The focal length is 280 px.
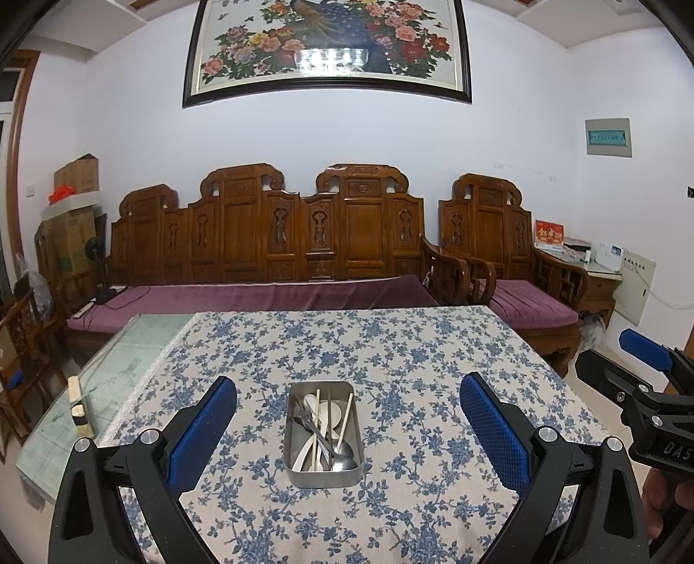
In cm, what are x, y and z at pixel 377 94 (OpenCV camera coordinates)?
(17.4, -111.6, 137.0)

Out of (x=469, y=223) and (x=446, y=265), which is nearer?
(x=446, y=265)

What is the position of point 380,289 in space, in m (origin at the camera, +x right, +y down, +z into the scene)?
(0.169, 0.036, 1.410)

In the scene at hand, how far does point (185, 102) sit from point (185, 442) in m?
1.980

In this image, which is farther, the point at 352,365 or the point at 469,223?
the point at 469,223

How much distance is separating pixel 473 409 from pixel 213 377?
0.636 metres

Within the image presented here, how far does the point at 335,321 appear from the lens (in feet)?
2.824

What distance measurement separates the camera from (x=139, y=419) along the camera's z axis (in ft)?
1.367

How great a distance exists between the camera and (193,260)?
1.501 metres

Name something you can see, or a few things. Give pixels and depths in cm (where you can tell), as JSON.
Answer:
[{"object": "bare glass tabletop", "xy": [101, 389]}, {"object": "metal fork", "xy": [304, 421], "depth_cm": 46.4}, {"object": "rectangular metal tin", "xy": [300, 477], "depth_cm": 32.6}, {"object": "metal spoon", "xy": [343, 457], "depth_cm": 39.5}, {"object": "blue-flowered tablecloth", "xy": [395, 353], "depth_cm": 69.8}, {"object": "carved wooden sofa", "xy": [268, 244], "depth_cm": 152.0}]

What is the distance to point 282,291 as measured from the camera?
4.491 feet

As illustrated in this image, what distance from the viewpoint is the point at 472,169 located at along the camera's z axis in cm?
152.0

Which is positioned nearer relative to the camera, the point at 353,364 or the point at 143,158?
the point at 353,364

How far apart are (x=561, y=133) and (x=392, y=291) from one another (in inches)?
72.26

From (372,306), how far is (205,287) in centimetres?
94.2

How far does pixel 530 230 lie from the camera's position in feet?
5.154

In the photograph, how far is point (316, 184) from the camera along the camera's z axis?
1.512 meters

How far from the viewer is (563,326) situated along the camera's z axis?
1.063 m
